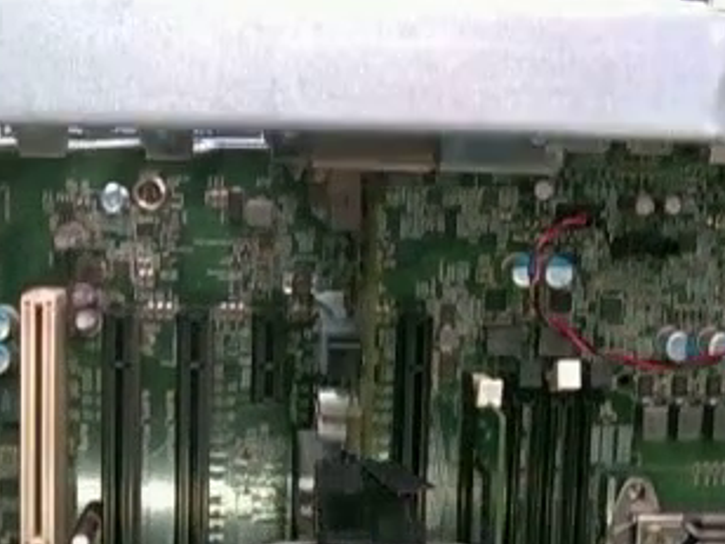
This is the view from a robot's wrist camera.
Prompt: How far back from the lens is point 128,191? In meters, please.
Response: That's 0.254 m.

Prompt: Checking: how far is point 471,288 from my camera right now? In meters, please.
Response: 0.268 m or so.

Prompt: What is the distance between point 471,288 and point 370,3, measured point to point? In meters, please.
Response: 0.167 m or so.

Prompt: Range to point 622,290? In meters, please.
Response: 0.272 m.

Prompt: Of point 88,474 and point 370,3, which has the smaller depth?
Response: Point 370,3 is nearer the lens.

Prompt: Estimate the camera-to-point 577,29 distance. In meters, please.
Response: Point 577,29 sits about 0.110 m away.

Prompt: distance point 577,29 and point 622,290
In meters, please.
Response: About 0.173 m.

